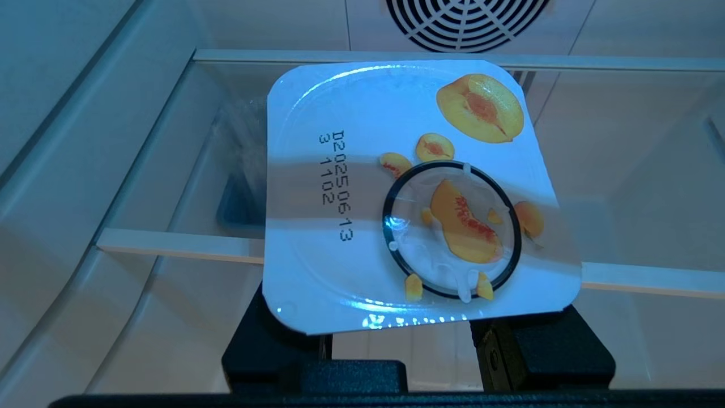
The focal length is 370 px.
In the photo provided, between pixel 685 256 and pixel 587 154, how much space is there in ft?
0.285

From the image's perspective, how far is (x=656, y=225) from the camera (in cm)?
23.4

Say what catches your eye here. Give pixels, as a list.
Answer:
- cup (419, 198)

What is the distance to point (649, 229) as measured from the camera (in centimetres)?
24.0

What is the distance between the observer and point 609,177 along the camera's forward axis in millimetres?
276

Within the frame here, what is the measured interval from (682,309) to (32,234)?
0.324m

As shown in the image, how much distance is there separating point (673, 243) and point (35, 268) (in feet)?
1.050

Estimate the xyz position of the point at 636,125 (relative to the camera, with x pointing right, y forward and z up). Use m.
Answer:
(0.174, 0.233, 0.051)

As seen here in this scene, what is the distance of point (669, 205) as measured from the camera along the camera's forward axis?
0.223 meters

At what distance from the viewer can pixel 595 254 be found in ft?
0.907

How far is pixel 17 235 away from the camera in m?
0.132

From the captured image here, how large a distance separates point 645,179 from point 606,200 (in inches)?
1.78

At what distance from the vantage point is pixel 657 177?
0.773ft

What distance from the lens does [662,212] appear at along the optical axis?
229 mm

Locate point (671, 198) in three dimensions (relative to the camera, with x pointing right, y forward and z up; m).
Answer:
(0.188, 0.223, 0.004)
